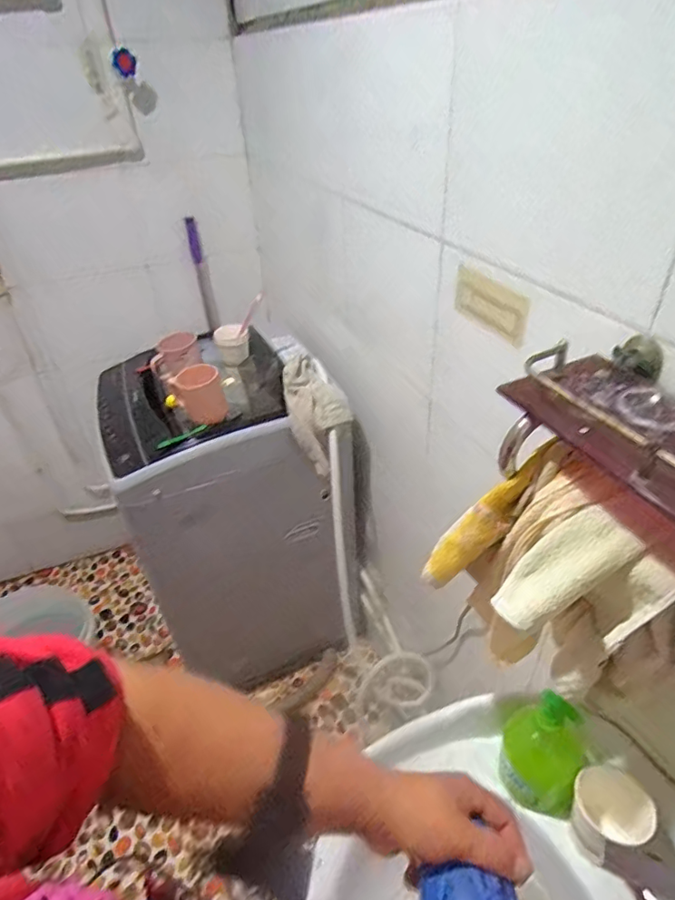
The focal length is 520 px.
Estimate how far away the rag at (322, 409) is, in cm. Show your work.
Edge pixels: (282, 376), (329, 472)
True size: about 21.9 cm
Apparent size = sqrt((329 - 282)^2 + (472 - 376)^2) = 107 px
Depth = focal length * true size / apparent size = 520 * 21.9 / 107 = 106.4 cm
